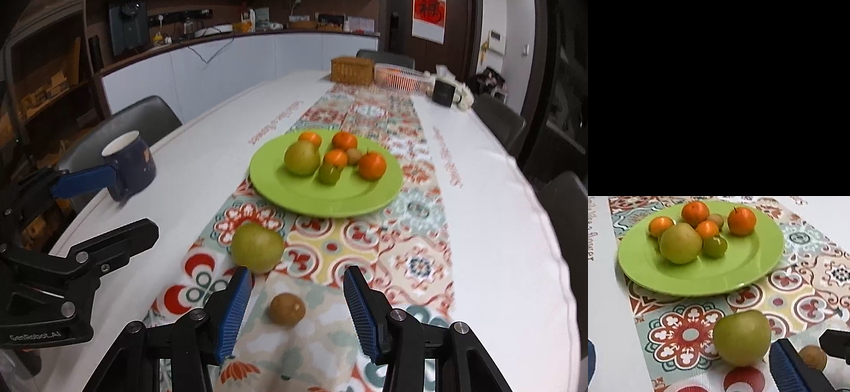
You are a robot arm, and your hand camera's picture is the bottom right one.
Q: What distance is there between the small green fruit near (714, 246) and the green plate near (728, 276) in centimeters? Answer in JSON.
A: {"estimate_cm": 5.0}
Q: Depth-wise, the small green fruit near (714, 246) or the loose green apple near (743, 338): which comes first? Answer in JSON.
A: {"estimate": "loose green apple"}
Q: Depth of the larger green apple near (680, 243) from the viewer in centimeters? Answer in JSON.
A: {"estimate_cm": 31.1}
Q: Tell me the distance between the larger green apple near (680, 243) and the loose green apple near (743, 338). (in centimeters) Answer in JSON.
A: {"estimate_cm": 14.7}
Q: How wide is the loose green apple near (743, 338), so I know how far to open the claw in centimeters? Answer in JSON.
A: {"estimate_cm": 4.8}
